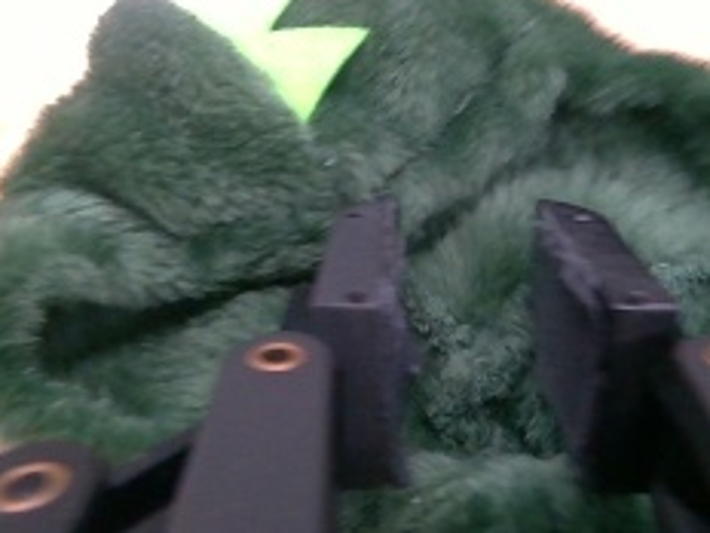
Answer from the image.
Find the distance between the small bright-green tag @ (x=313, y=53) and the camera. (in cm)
~10.1 cm.
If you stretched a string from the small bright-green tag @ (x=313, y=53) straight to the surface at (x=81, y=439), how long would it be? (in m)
~0.063 m.
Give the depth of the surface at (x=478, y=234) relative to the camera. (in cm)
~10.5 cm.
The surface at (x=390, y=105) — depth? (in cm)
~10.2 cm.
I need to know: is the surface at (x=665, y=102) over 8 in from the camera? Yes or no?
No.
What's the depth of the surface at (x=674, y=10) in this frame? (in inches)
~6.2 in.
